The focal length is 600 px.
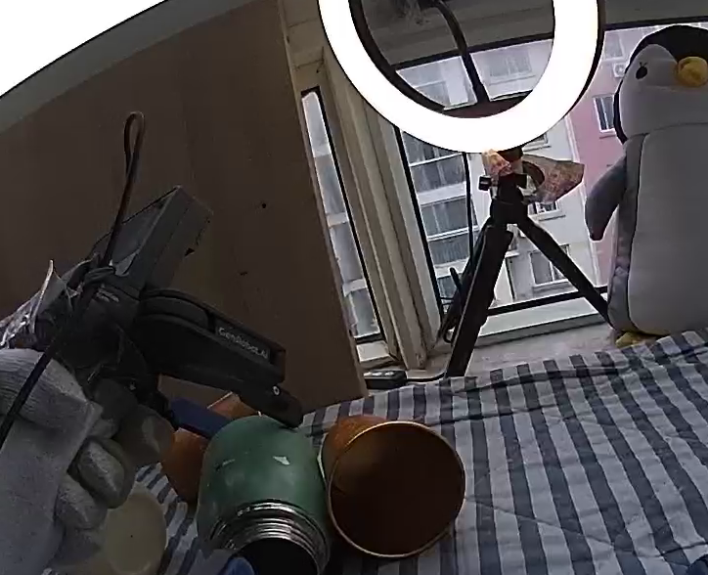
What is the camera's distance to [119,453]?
0.880ft

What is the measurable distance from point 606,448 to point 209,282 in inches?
15.18

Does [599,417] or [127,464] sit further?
[599,417]

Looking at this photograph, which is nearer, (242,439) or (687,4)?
(242,439)

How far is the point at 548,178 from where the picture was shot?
48.9 centimetres

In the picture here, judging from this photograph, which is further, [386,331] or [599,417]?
[386,331]

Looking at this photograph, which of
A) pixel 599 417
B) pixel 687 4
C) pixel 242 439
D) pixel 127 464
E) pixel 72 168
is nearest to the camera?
pixel 127 464

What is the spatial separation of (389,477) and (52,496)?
0.173 metres

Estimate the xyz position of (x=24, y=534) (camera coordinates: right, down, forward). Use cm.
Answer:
(-15.2, 9.9, 22.4)

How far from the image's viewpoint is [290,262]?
544mm

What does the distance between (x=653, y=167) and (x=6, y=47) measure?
0.783 meters

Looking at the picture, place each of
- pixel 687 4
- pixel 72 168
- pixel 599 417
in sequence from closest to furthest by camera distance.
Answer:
1. pixel 599 417
2. pixel 687 4
3. pixel 72 168

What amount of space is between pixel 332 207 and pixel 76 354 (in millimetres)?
355

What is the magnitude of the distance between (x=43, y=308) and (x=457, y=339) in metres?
0.332

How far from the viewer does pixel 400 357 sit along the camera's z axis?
2.059 feet

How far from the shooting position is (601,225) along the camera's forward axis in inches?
20.74

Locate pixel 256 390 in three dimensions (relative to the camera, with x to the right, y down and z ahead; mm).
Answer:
(-55, 55, 329)

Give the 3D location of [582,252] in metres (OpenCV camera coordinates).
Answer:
(0.219, -0.038, 0.558)

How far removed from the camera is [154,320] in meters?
0.278

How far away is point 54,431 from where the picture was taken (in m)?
0.246

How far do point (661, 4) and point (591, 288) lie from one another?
0.298 m

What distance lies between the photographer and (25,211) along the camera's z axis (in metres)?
0.615

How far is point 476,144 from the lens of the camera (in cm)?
47.5
